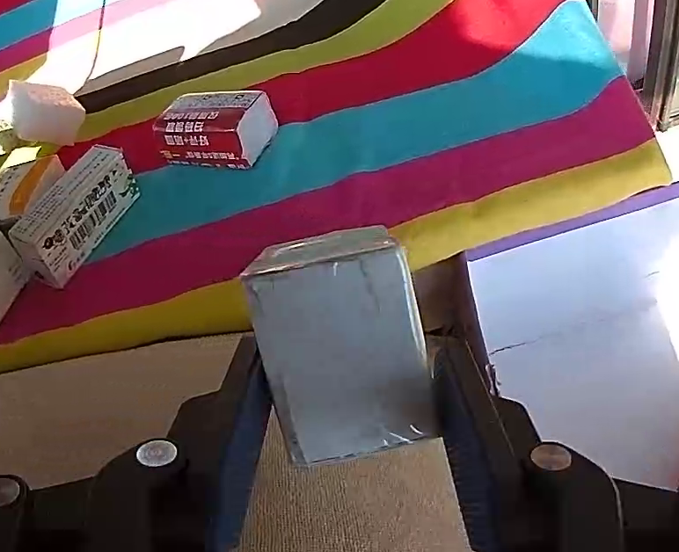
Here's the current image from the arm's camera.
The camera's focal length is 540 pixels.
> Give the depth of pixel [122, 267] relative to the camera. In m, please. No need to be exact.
0.25
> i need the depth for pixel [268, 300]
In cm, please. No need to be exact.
11
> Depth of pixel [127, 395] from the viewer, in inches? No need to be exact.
8
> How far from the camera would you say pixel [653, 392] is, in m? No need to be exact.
0.30
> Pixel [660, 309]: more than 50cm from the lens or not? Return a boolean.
false
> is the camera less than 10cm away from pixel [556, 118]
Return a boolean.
false
